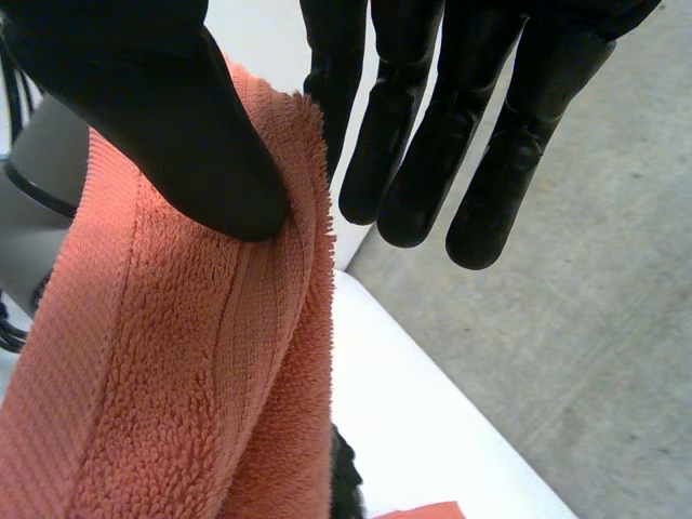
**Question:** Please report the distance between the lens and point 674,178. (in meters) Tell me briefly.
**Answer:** About 0.648 m from the camera.

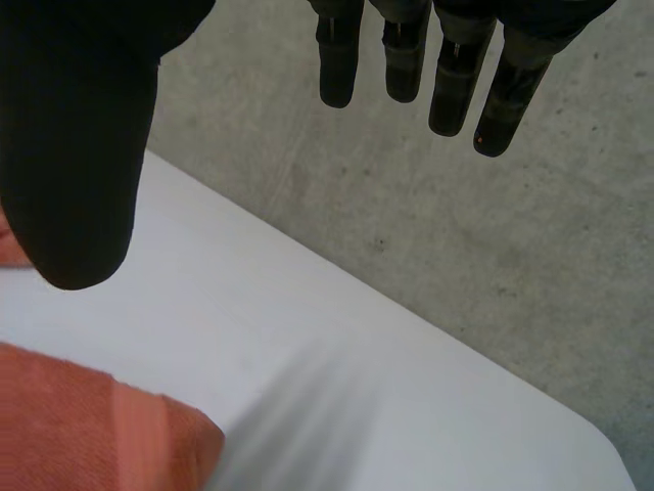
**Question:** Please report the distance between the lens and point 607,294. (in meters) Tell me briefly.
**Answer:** About 0.572 m from the camera.

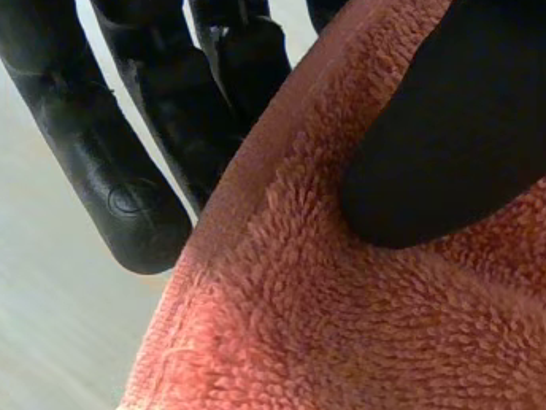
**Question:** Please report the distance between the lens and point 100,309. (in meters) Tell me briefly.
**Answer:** About 0.596 m from the camera.

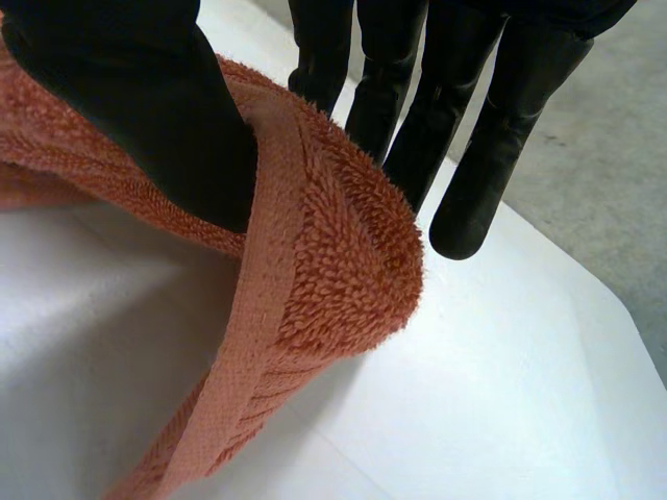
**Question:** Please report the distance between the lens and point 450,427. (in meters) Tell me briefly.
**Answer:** About 0.210 m from the camera.

